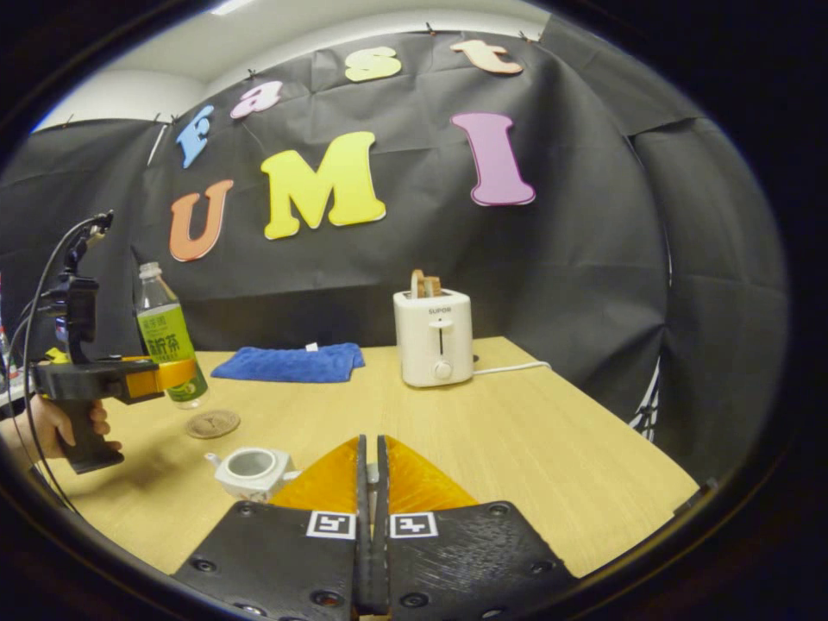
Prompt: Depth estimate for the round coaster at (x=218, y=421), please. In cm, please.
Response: 33.7 centimetres

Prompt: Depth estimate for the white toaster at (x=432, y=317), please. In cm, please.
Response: 41.3 centimetres

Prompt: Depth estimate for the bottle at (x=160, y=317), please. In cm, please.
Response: 21.9 centimetres

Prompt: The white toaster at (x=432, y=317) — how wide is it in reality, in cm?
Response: 12.2 centimetres

